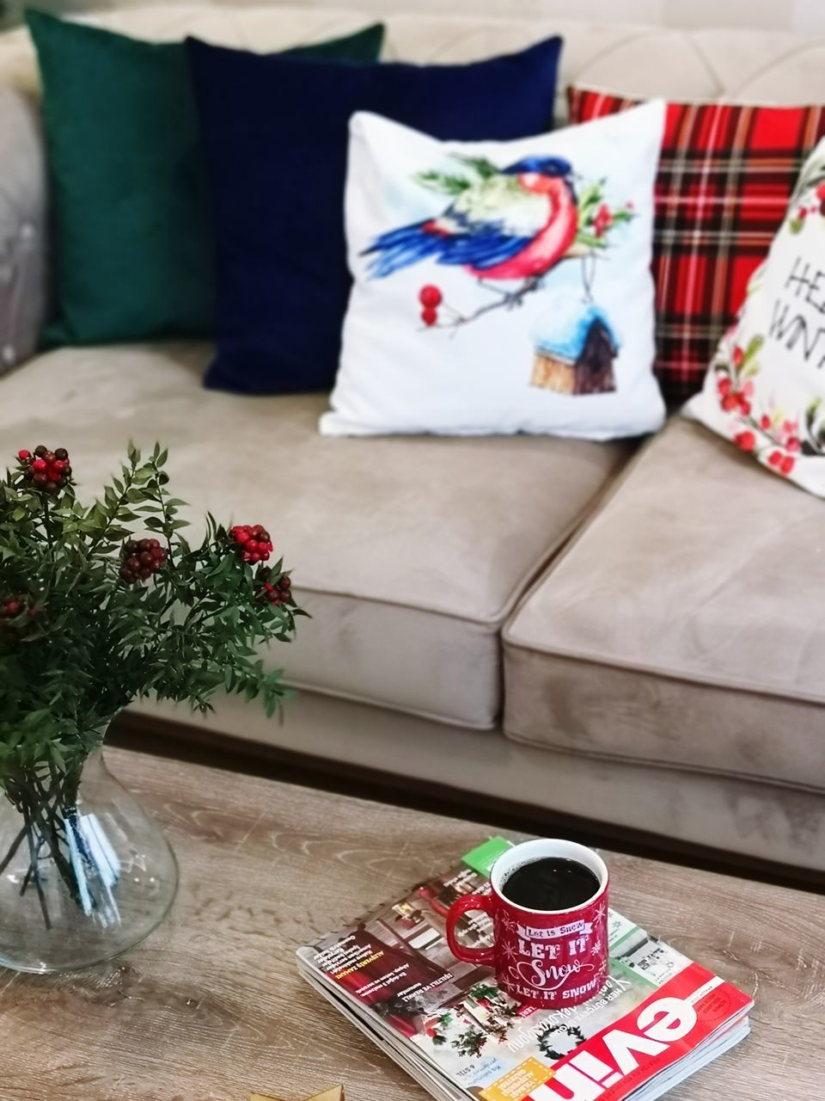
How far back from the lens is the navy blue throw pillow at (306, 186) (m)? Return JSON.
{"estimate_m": 2.25}
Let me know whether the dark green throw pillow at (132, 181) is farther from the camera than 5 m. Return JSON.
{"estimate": false}
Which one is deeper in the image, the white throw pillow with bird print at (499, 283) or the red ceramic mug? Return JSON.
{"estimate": "white throw pillow with bird print"}
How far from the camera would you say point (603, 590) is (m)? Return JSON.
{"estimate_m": 1.90}
